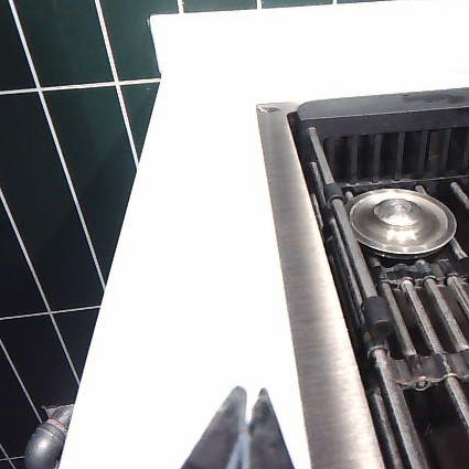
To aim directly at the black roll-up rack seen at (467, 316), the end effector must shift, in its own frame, down.
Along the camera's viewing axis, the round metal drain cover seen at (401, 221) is 37.1 centimetres out.
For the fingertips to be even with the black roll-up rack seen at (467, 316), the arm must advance 17.8 centimetres.
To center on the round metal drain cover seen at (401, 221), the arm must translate right.
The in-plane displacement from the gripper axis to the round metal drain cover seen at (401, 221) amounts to 8.2 centimetres right and 11.1 centimetres down.
